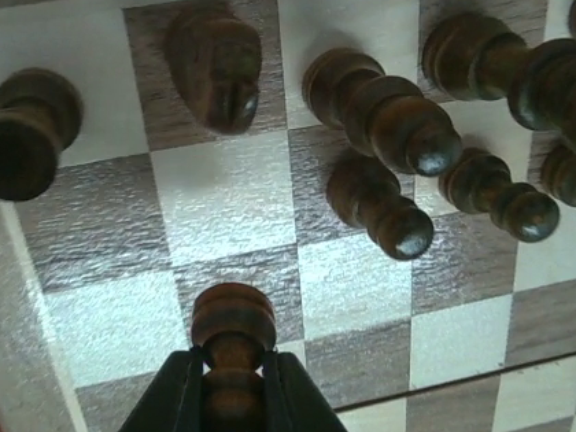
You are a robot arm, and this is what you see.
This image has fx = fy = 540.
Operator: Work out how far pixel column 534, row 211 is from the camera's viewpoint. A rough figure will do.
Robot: 4 inches
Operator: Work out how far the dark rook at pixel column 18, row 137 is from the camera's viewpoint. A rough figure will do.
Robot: 3 inches
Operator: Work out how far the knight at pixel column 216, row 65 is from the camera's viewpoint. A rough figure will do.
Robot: 3 inches
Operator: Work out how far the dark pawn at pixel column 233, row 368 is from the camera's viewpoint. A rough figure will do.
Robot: 4 inches
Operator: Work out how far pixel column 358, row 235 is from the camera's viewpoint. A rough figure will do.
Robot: 5 inches
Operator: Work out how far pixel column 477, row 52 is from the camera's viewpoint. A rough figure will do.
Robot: 4 inches
